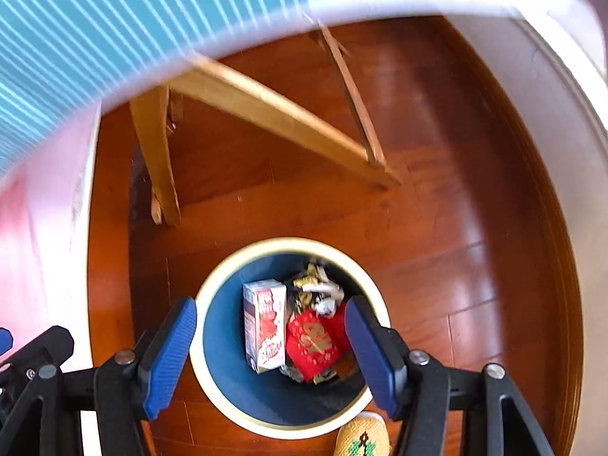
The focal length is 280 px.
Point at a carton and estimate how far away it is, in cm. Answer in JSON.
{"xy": [265, 324], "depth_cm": 39.5}
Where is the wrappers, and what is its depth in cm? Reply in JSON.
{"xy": [316, 282], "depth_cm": 38.1}
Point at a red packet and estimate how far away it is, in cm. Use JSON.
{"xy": [313, 345], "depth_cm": 39.0}
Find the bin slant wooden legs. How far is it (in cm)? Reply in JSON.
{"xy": [270, 111], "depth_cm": 30.2}
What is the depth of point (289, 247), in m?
0.35
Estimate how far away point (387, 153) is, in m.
0.58
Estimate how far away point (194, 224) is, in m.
0.67
